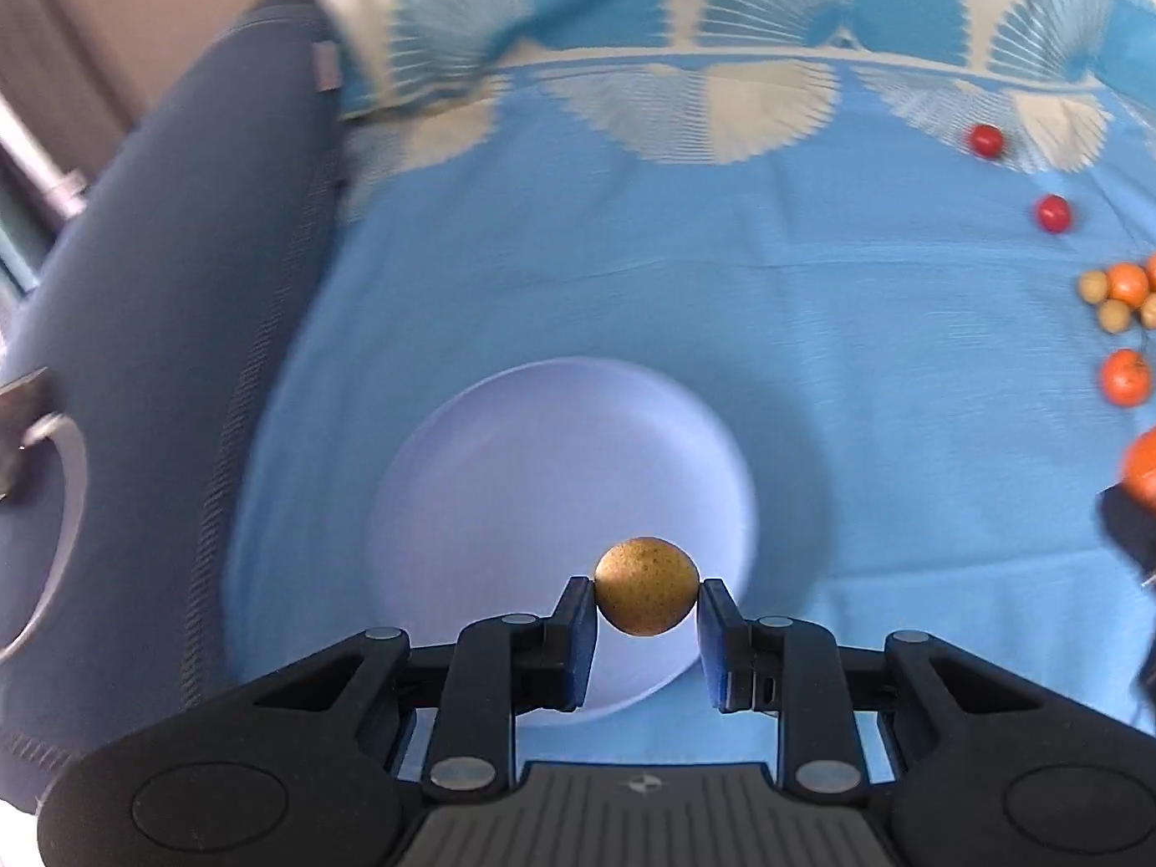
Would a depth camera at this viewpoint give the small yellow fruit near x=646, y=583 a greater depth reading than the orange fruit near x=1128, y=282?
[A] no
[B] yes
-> A
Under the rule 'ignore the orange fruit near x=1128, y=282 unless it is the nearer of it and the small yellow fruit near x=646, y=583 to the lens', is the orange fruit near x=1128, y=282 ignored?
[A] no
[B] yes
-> B
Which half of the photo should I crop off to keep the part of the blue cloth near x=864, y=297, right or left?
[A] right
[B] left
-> B
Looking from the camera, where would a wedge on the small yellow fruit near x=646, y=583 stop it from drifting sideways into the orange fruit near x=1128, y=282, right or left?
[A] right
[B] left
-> A
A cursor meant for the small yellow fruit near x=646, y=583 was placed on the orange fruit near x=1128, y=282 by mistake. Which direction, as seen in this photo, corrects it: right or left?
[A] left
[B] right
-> A
